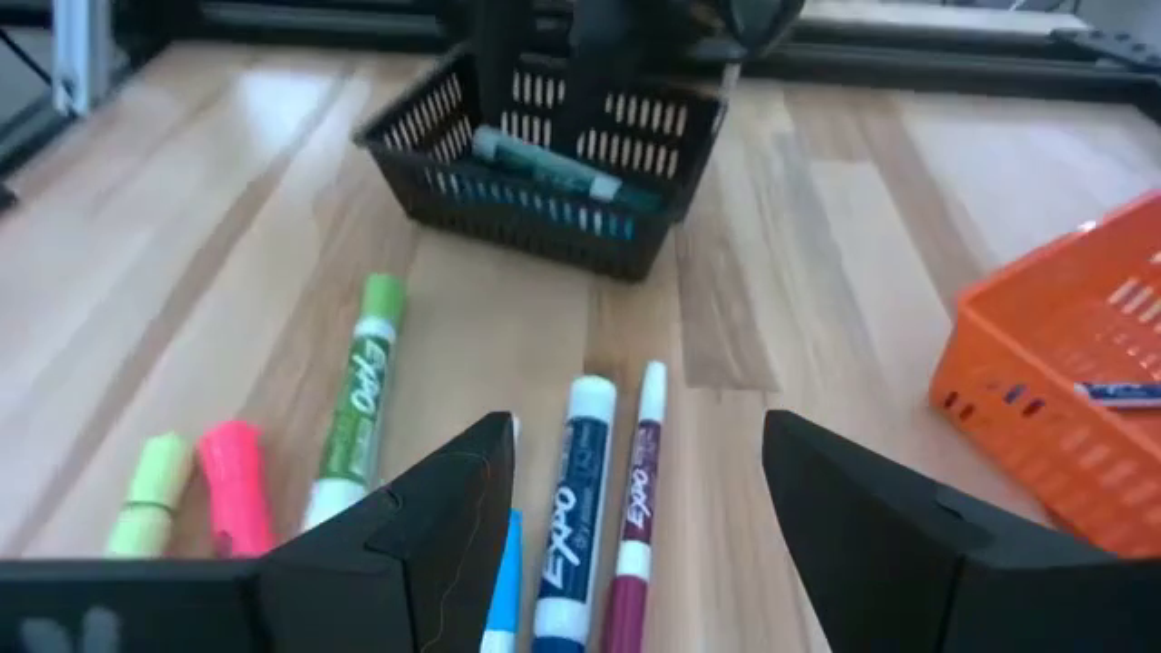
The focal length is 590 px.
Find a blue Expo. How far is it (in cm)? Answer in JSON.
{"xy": [579, 499], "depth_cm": 19.5}
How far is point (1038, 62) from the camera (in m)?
0.436
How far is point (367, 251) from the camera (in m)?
0.293
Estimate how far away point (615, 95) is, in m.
0.305
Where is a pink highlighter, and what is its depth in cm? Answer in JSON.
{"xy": [231, 487], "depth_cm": 19.3}
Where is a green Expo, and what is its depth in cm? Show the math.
Position in the image: (354, 398)
Edges: (337, 400), (383, 412)
Size in the image = √((383 - 337)² + (412 - 400)²) = 48 px
Real size ≈ 1.7 cm
Depth = focal length · real size / size in the image = 590 · 1.7 / 48 = 20.9 cm
